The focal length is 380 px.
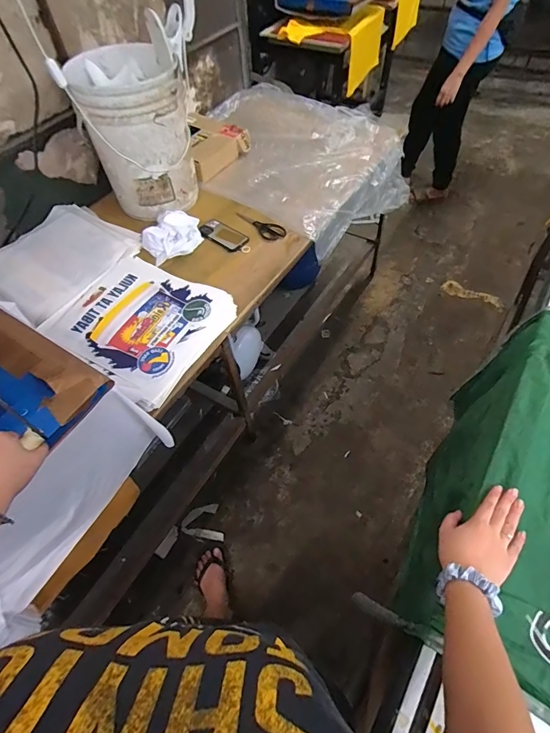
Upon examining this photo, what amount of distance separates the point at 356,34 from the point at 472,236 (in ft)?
4.050

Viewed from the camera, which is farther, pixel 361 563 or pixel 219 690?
pixel 361 563

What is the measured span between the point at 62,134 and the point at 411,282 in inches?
65.89

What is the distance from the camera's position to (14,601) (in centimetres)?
65.0

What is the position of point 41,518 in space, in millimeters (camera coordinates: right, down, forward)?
(-413, 269, 679)

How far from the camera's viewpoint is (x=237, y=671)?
28.0 centimetres

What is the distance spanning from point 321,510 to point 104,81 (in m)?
1.563

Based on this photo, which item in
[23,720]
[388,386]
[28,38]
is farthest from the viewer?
[388,386]

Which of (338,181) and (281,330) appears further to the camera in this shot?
(281,330)

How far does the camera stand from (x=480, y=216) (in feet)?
7.538

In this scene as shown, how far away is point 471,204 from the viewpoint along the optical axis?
2346 mm

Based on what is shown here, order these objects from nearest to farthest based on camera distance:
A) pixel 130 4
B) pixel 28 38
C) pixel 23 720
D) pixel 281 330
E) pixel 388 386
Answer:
pixel 23 720
pixel 28 38
pixel 130 4
pixel 388 386
pixel 281 330

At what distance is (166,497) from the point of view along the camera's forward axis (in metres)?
1.411

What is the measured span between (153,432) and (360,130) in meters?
1.367

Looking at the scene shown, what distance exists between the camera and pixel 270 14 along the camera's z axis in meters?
2.123

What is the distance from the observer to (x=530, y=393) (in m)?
0.695

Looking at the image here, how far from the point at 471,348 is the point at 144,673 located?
183.7cm

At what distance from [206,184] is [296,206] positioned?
14.21 inches

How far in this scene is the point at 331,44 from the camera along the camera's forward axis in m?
1.966

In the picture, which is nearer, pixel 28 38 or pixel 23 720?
pixel 23 720

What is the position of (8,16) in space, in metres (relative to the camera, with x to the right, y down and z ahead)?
(-0.642, -0.843, 0.923)

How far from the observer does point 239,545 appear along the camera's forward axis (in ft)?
4.456

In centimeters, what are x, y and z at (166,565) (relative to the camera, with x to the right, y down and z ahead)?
(-38.1, 69.6, 134.1)
